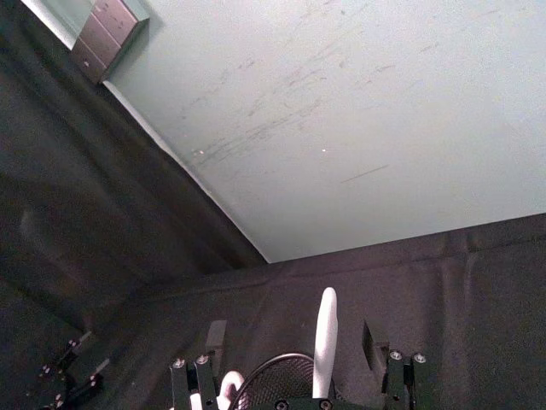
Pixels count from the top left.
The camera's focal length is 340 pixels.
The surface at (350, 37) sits 587 mm from the camera.
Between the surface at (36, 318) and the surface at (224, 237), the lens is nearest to the surface at (36, 318).
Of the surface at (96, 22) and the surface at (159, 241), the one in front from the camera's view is the surface at (96, 22).
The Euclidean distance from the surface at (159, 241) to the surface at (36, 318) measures 347 mm.
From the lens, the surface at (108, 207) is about 920 mm away.
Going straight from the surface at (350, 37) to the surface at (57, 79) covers 731 mm.
